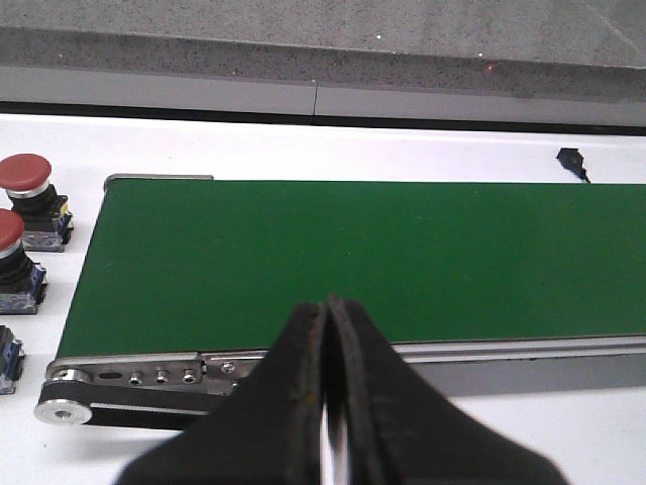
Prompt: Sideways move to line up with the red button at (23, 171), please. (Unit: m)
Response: left 0.212

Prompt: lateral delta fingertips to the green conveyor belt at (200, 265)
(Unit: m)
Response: left 0.078

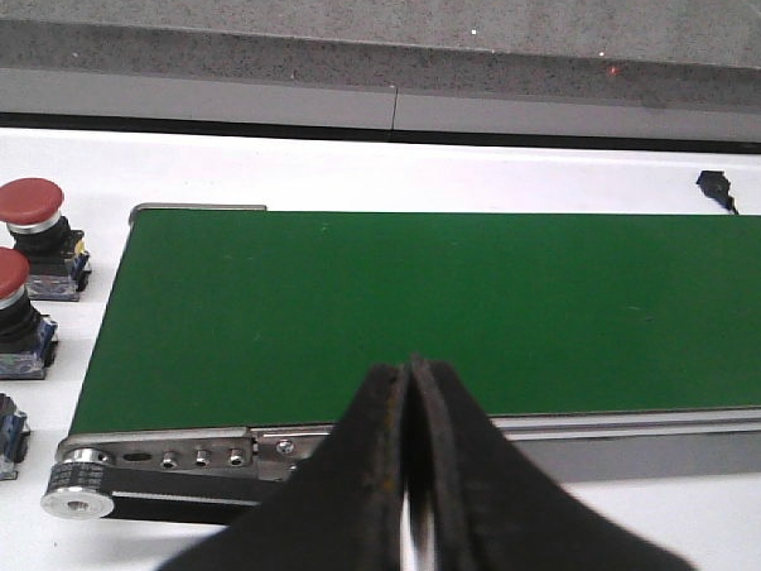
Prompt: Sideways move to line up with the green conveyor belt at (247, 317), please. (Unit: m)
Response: left 0.079

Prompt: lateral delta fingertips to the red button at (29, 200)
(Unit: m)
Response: left 0.211

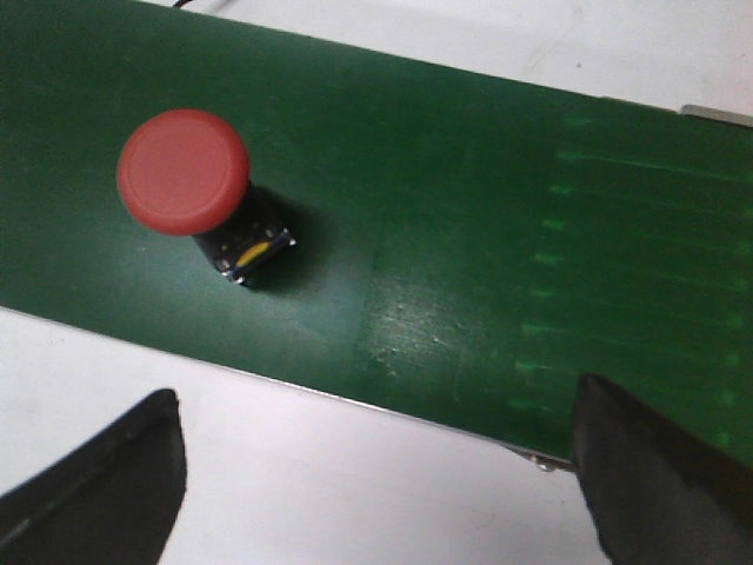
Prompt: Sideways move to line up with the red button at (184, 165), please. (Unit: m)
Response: left 0.056

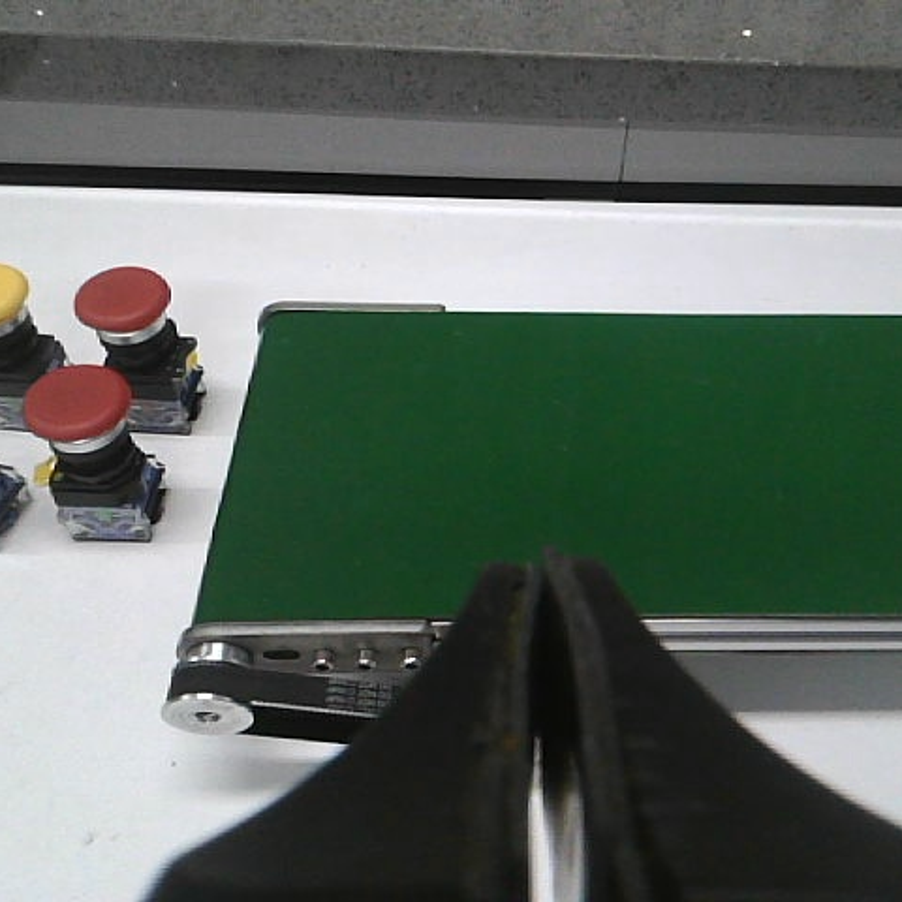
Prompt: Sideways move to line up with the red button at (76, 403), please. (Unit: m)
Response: left 0.169

